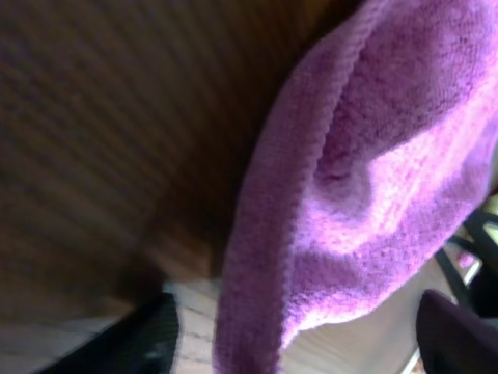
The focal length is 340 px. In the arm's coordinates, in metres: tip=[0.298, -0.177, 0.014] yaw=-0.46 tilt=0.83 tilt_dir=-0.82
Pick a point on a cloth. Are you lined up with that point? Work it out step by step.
Cloth: at (397, 102)
Spot straight below the gripper: (229, 253)
Error right in the image ≈ 0.047 m
Error up in the image ≈ 0.045 m
Image right, in the arm's axes = (cos(yaw), sin(yaw)) = (cos(-0.46), sin(-0.46)) = (0.896, -0.444)
Image up, in the arm's axes = (-sin(yaw), cos(yaw)) = (0.444, 0.896)
Move = error right * image right + error up * image up = 0.047 * (0.896, -0.444) + 0.045 * (0.444, 0.896) = (0.062, 0.019) m
Goal = tip + move = (0.298, -0.177) + (0.062, 0.019) = (0.360, -0.158) m
Length of the move = sqrt(0.062^2 + 0.019^2) = 0.065 m
Lined up (within 0.02 m)? 0.065 >= 0.02, so no
